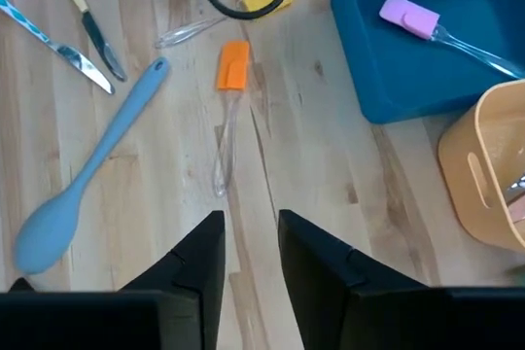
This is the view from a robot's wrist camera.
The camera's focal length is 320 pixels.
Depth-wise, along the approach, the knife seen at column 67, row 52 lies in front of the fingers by 30.5 centimetres.
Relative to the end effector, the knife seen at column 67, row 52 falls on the left.
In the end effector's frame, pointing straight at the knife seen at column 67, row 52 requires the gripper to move up.
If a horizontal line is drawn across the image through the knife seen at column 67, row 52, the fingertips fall below it.
